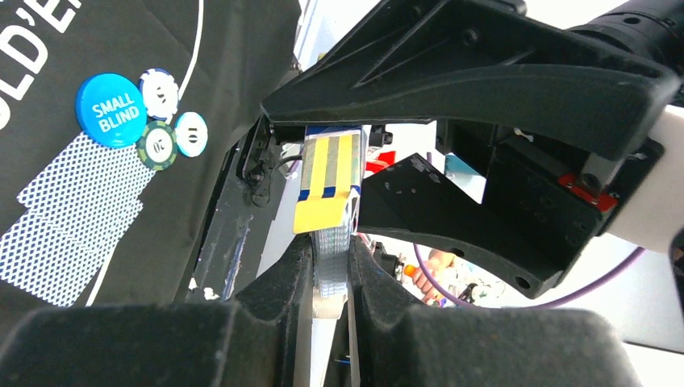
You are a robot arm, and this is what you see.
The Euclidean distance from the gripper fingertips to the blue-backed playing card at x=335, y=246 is 3.1 cm.
